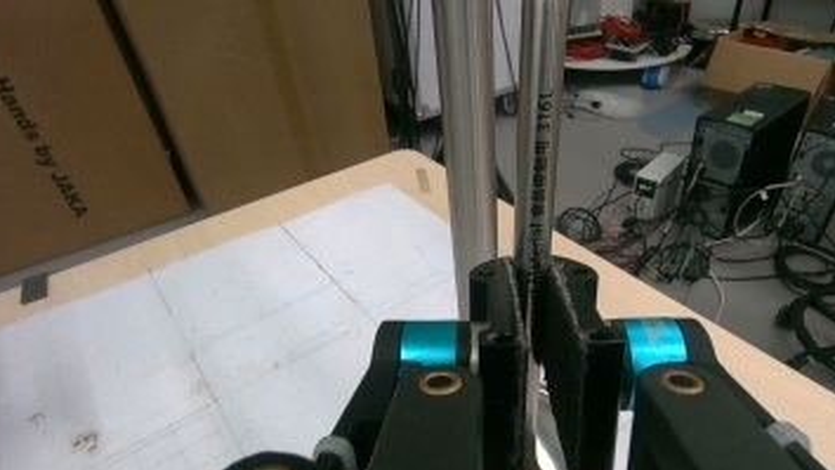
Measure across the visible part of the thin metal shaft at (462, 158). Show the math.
Physical size ≈ 1.7 cm
Edges: (446, 159), (493, 158)
Size in the image = √((493 − 446)² + (159 − 158)²) = 47 px
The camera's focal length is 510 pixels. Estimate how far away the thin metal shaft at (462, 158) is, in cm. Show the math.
Distance from the camera = focal length × physical size ÷ size in the image = 510 × 1.7 ÷ 47 = 18.4 cm
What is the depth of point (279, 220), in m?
0.577
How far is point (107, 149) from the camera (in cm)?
155.2
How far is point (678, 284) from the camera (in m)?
1.478
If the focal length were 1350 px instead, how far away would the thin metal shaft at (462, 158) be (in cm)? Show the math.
Distance from the camera = focal length × physical size ÷ size in the image = 1350 × 1.7 ÷ 47 = 48.8 cm
